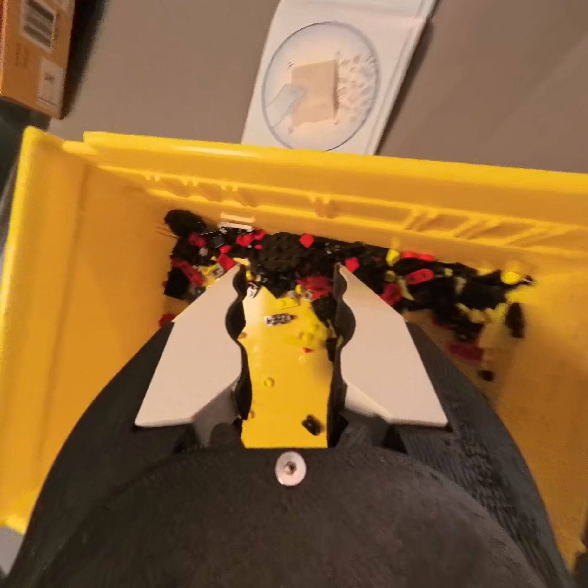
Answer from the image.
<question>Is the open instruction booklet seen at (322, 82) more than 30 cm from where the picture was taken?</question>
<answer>No</answer>
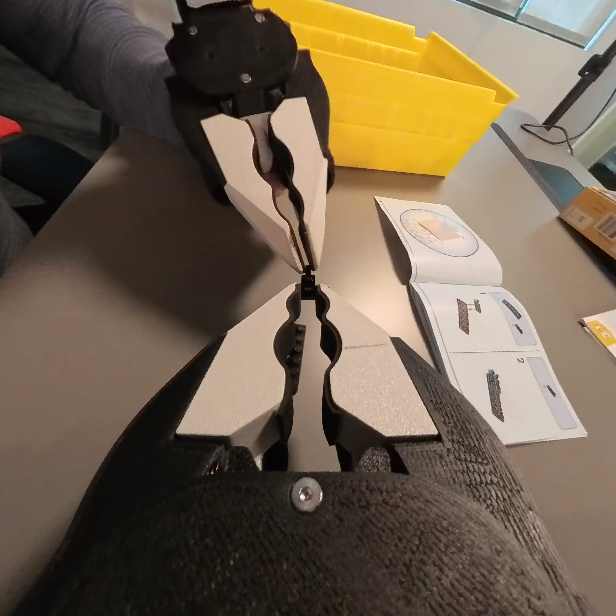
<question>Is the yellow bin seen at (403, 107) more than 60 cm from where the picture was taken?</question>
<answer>No</answer>
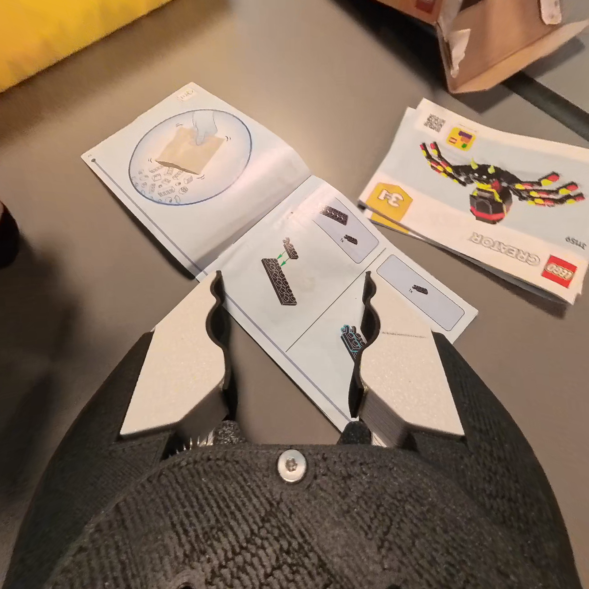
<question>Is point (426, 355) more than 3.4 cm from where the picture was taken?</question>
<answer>Yes</answer>
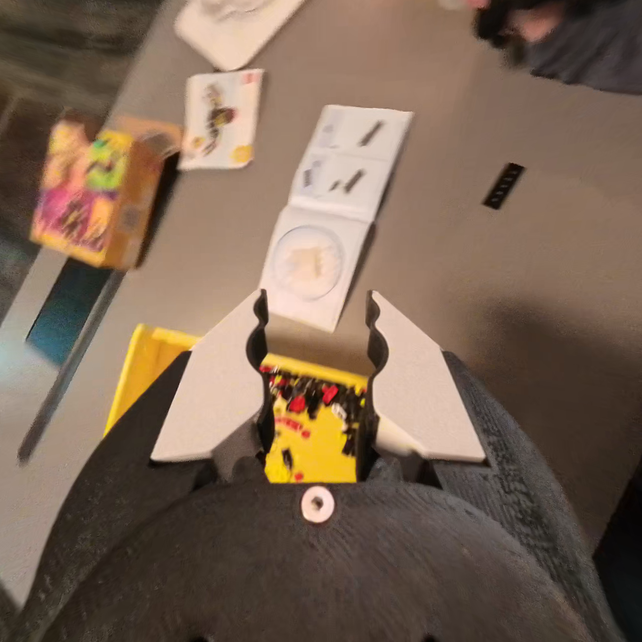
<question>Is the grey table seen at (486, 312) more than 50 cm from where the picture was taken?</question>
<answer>No</answer>
